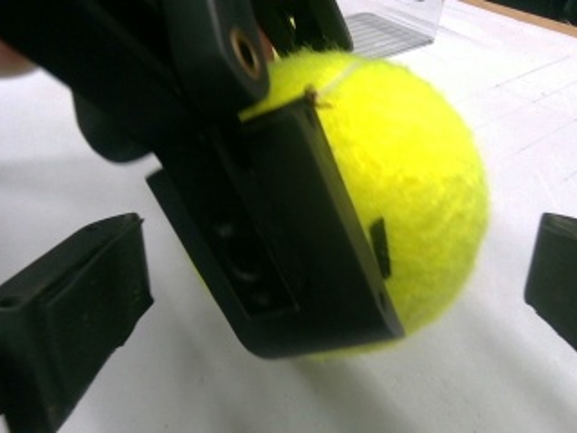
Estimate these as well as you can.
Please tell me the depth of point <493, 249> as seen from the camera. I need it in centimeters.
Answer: About 16.9 centimeters.
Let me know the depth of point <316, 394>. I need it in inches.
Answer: About 5.0 inches.
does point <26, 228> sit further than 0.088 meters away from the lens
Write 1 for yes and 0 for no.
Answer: 1
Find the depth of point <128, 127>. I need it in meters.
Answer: About 0.038 meters.
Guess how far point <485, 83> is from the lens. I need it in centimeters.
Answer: About 28.4 centimeters.
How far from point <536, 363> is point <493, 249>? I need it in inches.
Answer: About 2.1 inches.
